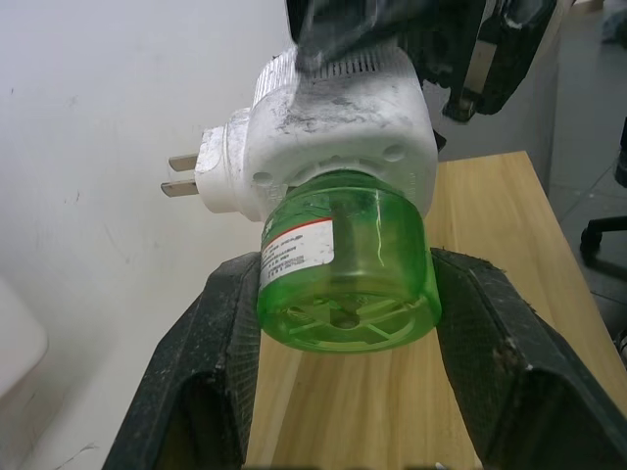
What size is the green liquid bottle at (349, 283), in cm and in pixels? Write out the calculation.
True size: about 4.3 cm
Edge pixels: (349, 171), (349, 352)
Size in pixels = 352 - 171 = 181 px
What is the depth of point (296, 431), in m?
0.30
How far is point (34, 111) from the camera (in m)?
0.21
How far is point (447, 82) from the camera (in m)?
0.13
